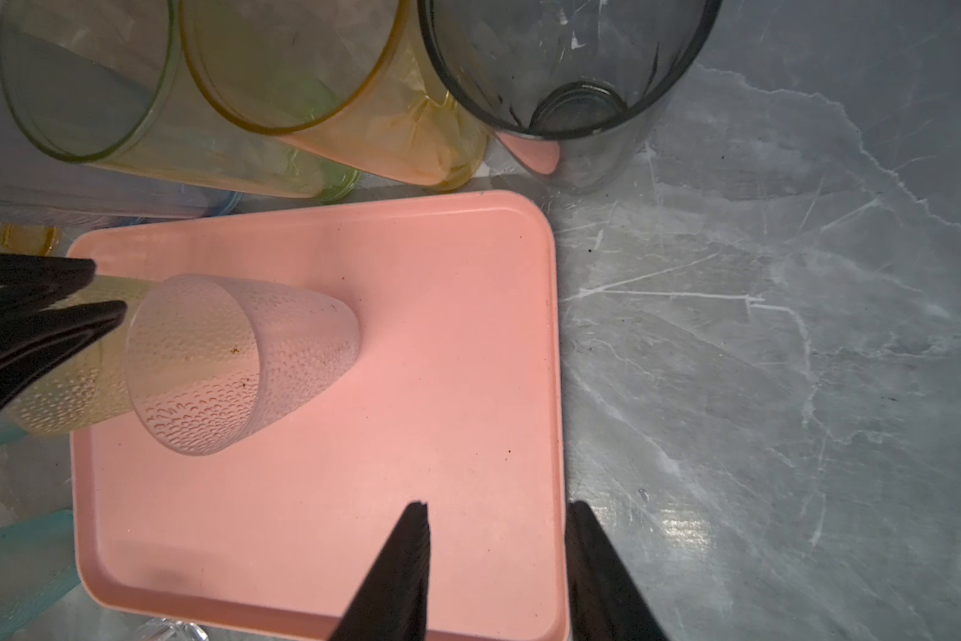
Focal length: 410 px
axial distance tip to the salmon-pink tray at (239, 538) (cm): 13.0
side offset from the fingertips to the frosted tumbler at (239, 349) (cm; positive means right): -11.8
claw alignment to the salmon-pink tray (cm; use signs: + is right and down): [-19.7, 19.7]
